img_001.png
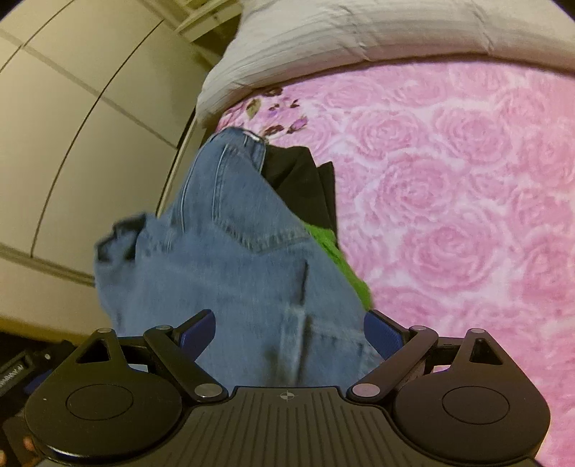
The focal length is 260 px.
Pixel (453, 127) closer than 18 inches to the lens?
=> yes
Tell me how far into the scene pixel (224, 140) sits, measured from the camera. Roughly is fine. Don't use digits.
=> seventeen inches
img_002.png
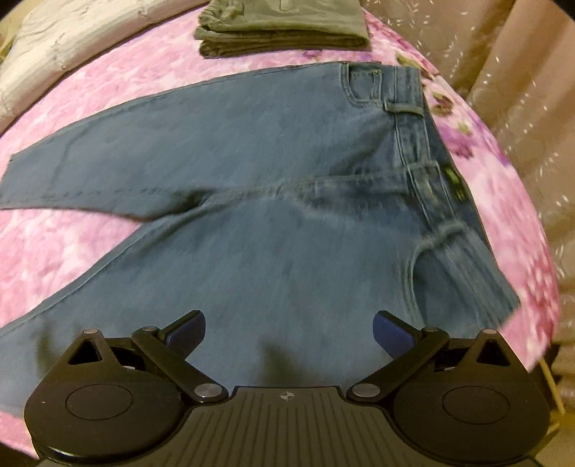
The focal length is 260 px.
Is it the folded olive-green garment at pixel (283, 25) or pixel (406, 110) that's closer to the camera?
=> pixel (406, 110)
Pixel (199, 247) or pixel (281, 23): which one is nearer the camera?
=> pixel (199, 247)
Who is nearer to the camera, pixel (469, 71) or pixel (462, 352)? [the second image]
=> pixel (462, 352)
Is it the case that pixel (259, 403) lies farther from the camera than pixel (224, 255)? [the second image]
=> no
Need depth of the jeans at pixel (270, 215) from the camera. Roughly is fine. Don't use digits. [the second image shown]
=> ten inches
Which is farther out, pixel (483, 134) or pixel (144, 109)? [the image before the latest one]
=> pixel (144, 109)
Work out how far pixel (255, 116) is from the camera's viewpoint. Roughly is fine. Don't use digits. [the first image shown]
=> twenty-two inches
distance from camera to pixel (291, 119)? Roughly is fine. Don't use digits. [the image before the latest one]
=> nineteen inches
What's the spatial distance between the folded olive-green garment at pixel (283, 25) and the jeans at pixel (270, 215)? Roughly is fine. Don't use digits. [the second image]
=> thirteen inches
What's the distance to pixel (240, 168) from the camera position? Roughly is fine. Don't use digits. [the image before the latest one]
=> fifteen inches
